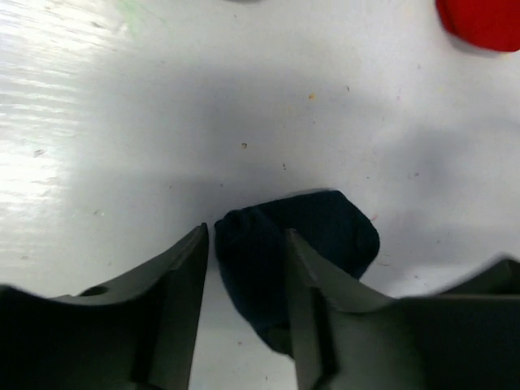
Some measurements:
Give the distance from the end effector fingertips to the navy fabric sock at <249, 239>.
Looks like 0.9 cm.

